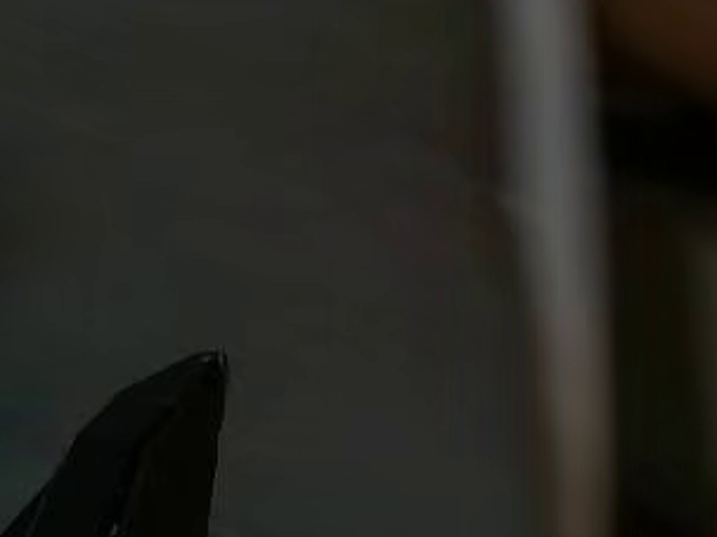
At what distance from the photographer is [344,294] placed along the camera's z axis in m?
0.344

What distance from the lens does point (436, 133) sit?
38.1 centimetres

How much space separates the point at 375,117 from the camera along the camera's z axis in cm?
37.7

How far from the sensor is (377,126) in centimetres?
37.5

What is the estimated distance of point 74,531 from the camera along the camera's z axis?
79mm

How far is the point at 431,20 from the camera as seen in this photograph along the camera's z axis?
0.402 metres

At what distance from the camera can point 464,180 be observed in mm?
376

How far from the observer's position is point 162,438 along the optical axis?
0.293ft
